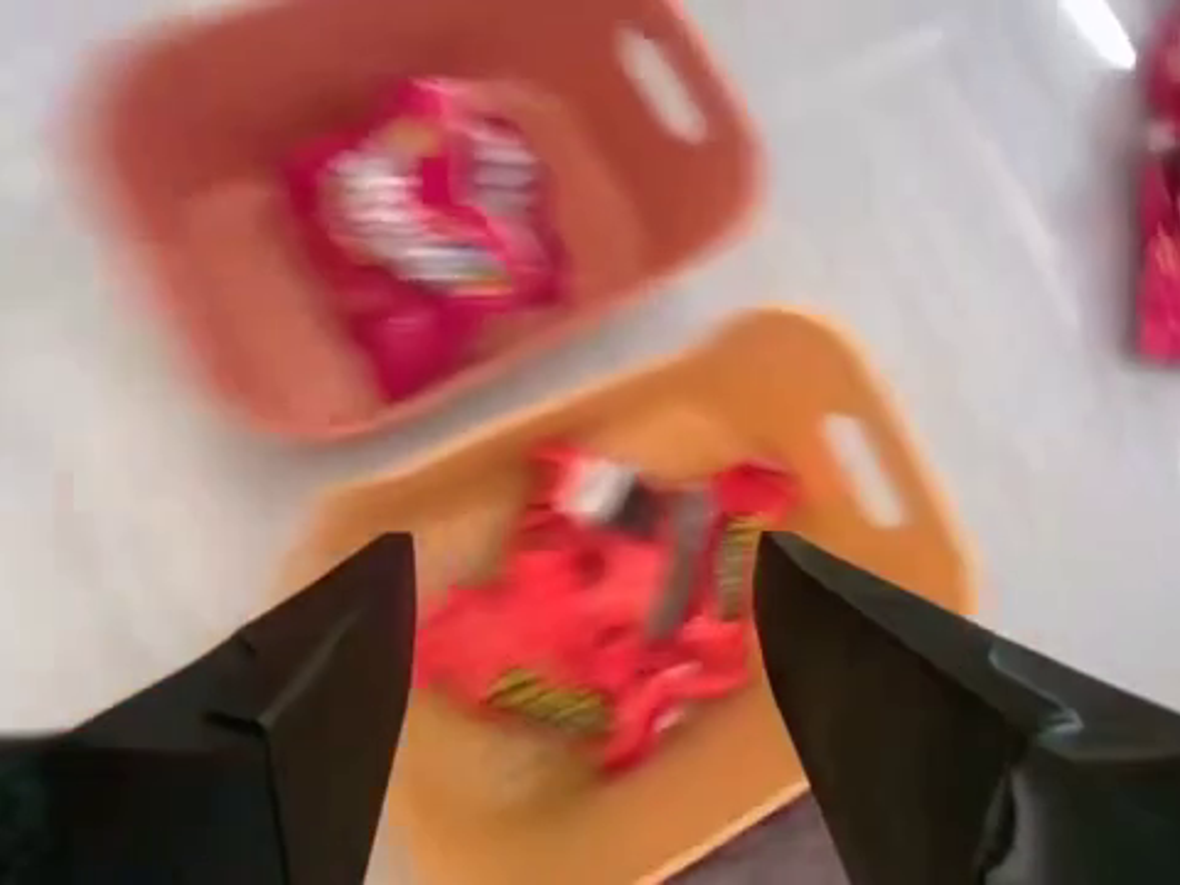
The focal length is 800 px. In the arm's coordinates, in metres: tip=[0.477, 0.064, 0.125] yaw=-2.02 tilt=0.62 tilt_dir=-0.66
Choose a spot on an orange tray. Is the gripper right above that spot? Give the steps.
Orange tray: pixel (207, 148)
Going straight down, the gripper lands at: (504, 608)
Error right in the image ≈ -0.085 m
Error up in the image ≈ 0.122 m
Image right, in the arm's axes = (cos(yaw), sin(yaw)) = (cos(-2.02), sin(-2.02)) = (-0.434, -0.901)
Image up, in the arm's axes = (-sin(yaw), cos(yaw)) = (0.901, -0.434)
Move = error right * image right + error up * image up = -0.085 * (-0.434, -0.901) + 0.122 * (0.901, -0.434) = (0.147, 0.024) m
New position = tip + move = (0.477, 0.064) + (0.147, 0.024) = (0.624, 0.088) m
Length of the move = sqrt(0.147^2 + 0.024^2) = 0.149 m
Lined up (within 0.02 m)? 0.149 >= 0.02, so no
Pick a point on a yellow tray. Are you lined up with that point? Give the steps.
Yellow tray: pixel (859, 404)
Going straight down, the gripper lands at: (504, 608)
Error right in the image ≈ 0.091 m
Error up in the image ≈ 0.053 m
Image right, in the arm's axes = (cos(yaw), sin(yaw)) = (cos(-2.02), sin(-2.02)) = (-0.434, -0.901)
Image up, in the arm's axes = (-sin(yaw), cos(yaw)) = (0.901, -0.434)
Move = error right * image right + error up * image up = 0.091 * (-0.434, -0.901) + 0.053 * (0.901, -0.434) = (0.008, -0.105) m
New position = tip + move = (0.477, 0.064) + (0.008, -0.105) = (0.485, -0.041) m
Length of the move = sqrt(0.008^2 + (-0.105)^2) = 0.105 m
Lined up (within 0.02 m)? 0.105 >= 0.02, so no
